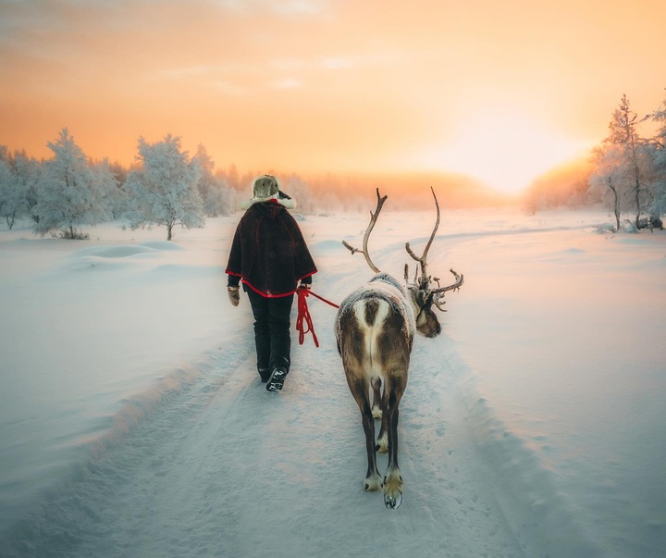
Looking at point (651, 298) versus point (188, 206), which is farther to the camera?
point (188, 206)

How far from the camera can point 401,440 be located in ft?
11.6

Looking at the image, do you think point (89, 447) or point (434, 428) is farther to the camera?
point (434, 428)

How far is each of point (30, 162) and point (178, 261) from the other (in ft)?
226

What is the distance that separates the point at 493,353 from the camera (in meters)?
5.57

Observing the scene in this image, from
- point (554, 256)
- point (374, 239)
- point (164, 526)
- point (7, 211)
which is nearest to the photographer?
point (164, 526)

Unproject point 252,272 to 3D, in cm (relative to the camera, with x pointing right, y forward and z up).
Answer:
(-104, 453, 8)

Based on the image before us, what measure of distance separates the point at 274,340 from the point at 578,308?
7.15 meters

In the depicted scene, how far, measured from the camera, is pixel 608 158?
29.0 m

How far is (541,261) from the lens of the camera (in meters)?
15.7

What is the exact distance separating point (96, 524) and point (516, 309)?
8273 mm

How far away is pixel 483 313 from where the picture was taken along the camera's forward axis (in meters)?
7.99

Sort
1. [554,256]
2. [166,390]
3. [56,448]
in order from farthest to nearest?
[554,256], [166,390], [56,448]

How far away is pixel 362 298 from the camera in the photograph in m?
3.14

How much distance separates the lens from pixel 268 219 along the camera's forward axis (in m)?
4.54

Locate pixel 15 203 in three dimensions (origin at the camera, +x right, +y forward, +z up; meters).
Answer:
(-41.15, 44.97, 9.82)

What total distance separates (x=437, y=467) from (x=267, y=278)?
9.28ft

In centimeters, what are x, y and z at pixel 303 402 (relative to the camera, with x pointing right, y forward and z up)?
(-35, 423, -150)

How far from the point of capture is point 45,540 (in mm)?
2314

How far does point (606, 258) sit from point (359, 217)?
55.8 metres

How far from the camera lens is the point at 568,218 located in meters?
60.5

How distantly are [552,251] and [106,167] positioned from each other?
8100 cm
